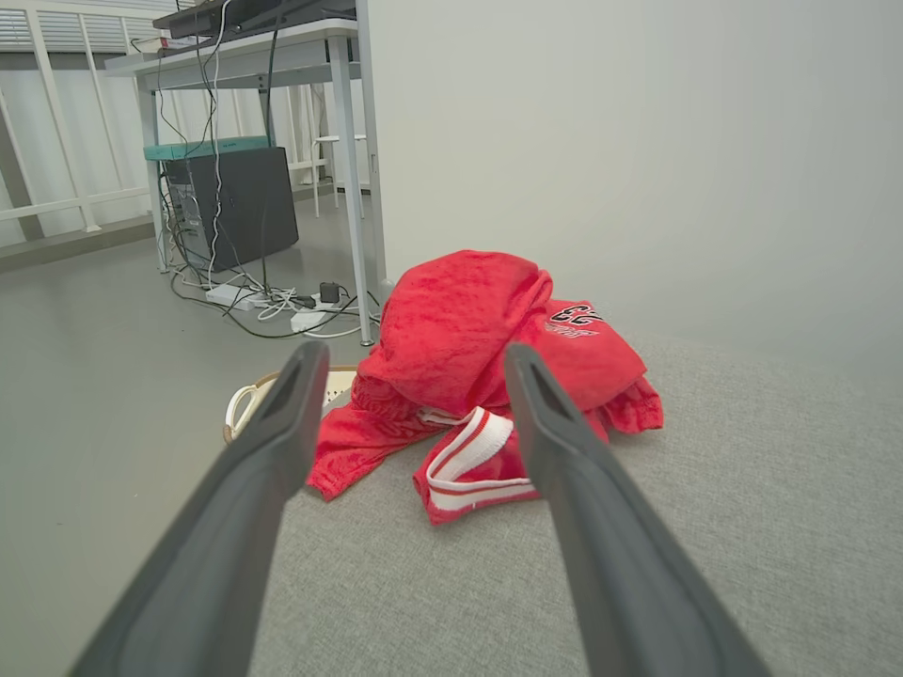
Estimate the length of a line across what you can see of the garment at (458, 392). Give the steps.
Real size ≈ 14.6 cm
Edges: (398, 284), (518, 498)
Apparent size = √((518 − 398)² + (498 − 284)²) = 245 px
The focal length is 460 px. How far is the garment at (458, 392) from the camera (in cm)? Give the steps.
Distance = focal length × real size ÷ apparent size = 460 × 14.6 ÷ 245 = 27.4 cm
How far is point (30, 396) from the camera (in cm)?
116.7
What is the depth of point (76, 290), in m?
1.88
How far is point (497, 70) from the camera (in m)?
0.73
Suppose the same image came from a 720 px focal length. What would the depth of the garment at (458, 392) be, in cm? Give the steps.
Distance = focal length × real size ÷ apparent size = 720 × 14.6 ÷ 245 = 42.9 cm
